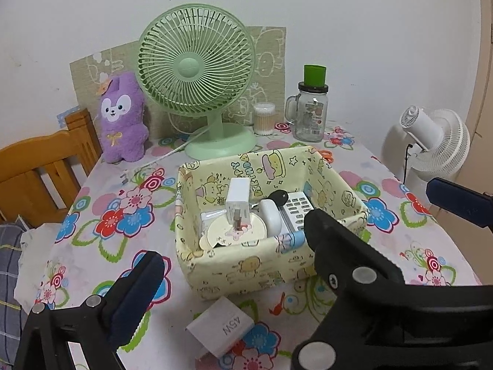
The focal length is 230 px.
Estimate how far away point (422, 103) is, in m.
0.707
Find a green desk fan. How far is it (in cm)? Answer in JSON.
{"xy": [198, 79], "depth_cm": 33.7}
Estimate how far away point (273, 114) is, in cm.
55.0
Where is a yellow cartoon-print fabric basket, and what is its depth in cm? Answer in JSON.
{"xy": [252, 267], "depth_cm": 20.1}
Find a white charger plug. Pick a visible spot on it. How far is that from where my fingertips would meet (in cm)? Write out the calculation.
Where the fingertips would meet: pixel (253, 248), depth ~ 13.1 cm
White charger plug: pixel (238, 203), depth ~ 25.5 cm
Forward = object depth - fingertip depth = 25.5 - 13.1 = 12.4 cm
Right of the fingertips ~ -1.7 cm
Down from the fingertips ~ -1.8 cm
Straight-line distance = sqrt(forward**2 + right**2 + down**2) = sqrt(12.4**2 + (-1.7)**2 + (-1.8)**2) = 12.6 cm
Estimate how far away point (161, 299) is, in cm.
24.1
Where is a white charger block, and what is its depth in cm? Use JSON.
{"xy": [221, 326], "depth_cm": 19.6}
